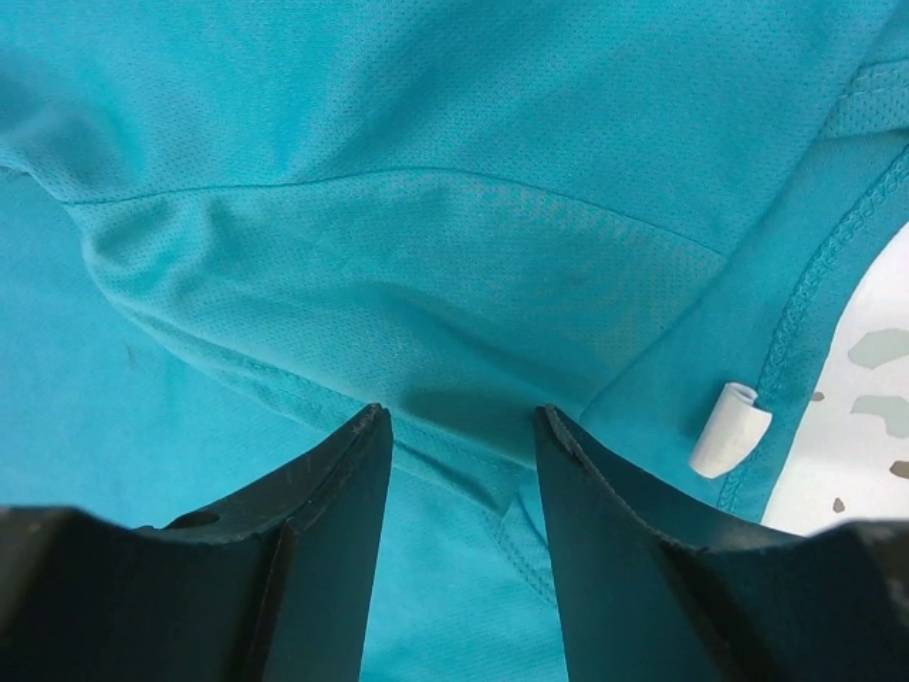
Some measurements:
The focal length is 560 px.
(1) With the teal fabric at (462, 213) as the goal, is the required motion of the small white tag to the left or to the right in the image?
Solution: left
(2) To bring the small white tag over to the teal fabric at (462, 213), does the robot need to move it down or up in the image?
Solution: up
